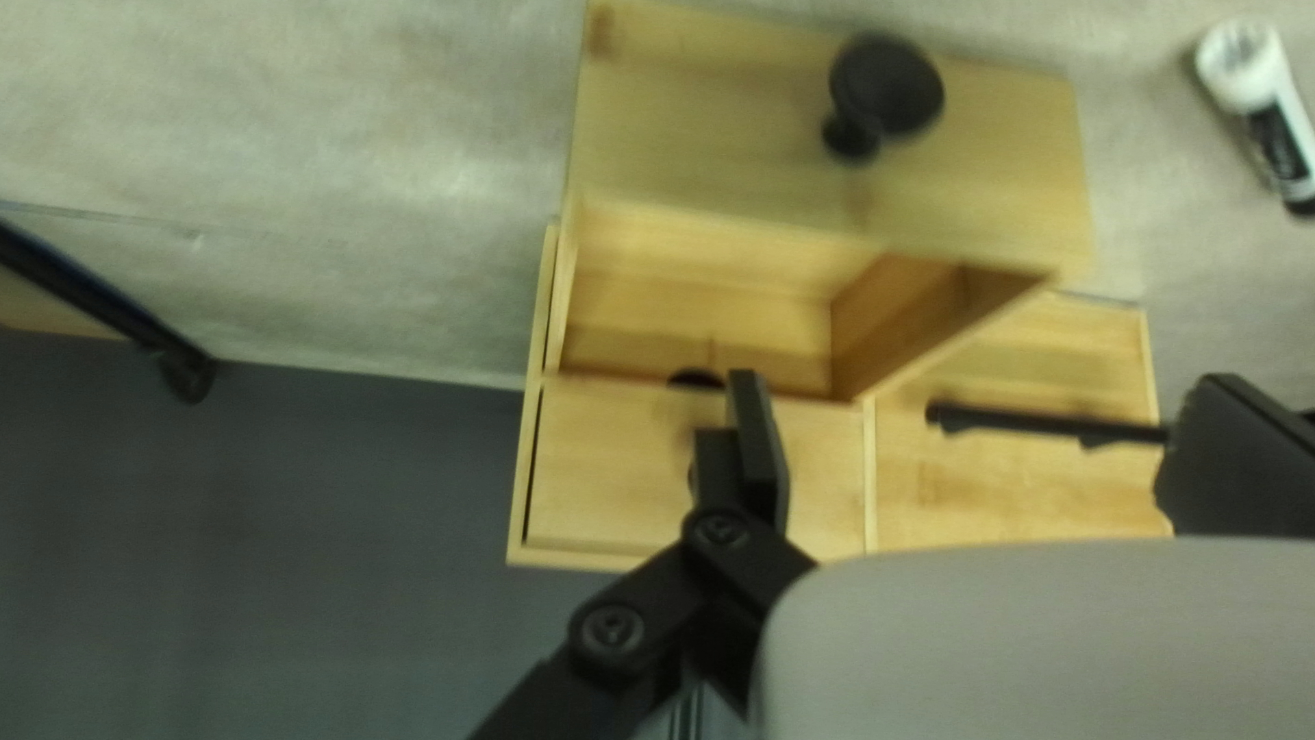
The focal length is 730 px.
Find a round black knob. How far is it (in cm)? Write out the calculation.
Pixel: (887, 91)
Endpoints: (845, 46), (897, 135)
Apparent span = sqrt((897 - 845)^2 + (135 - 46)^2) = 103 px
Physical span ≈ 2.7 cm
Distance = focal length * physical span / apparent span = 730 * 2.7 / 103 = 19.1 cm
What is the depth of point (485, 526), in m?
0.716
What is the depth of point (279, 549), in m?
0.685
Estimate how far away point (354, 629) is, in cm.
68.6
